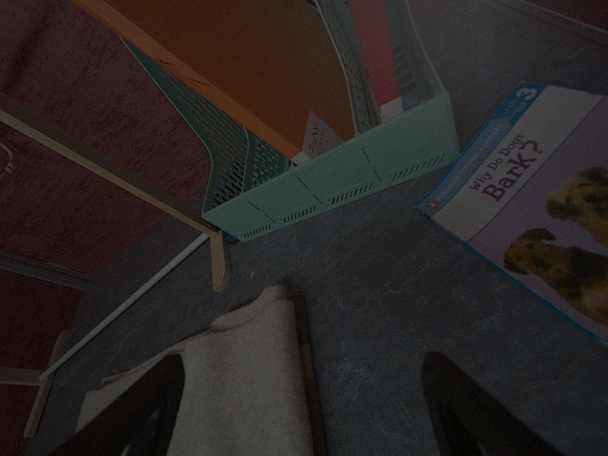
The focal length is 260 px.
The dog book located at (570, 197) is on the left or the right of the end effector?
Right.
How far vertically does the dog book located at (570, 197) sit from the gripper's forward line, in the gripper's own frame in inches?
Up 0.6 inches.
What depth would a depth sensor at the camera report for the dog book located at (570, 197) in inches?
8.0 inches.
